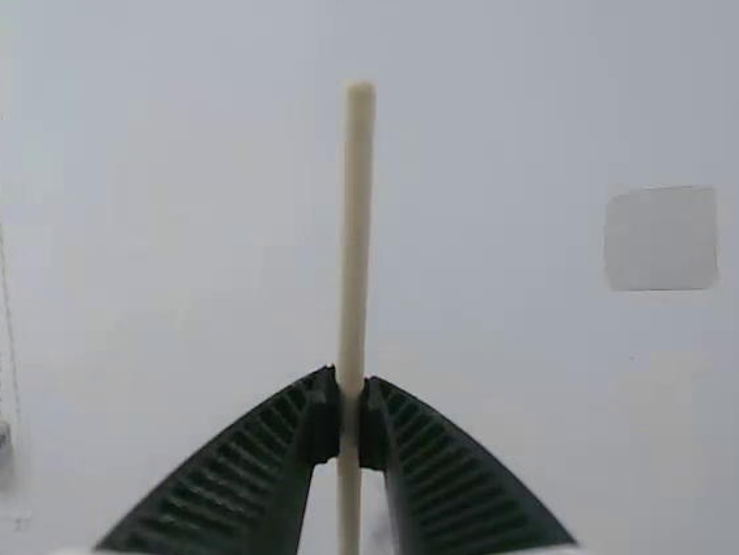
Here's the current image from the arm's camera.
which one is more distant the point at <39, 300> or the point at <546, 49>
the point at <39, 300>
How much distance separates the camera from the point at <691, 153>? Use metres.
about 0.353 m
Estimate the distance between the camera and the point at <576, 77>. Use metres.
about 0.379 m
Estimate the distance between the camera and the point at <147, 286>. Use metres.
about 0.515 m
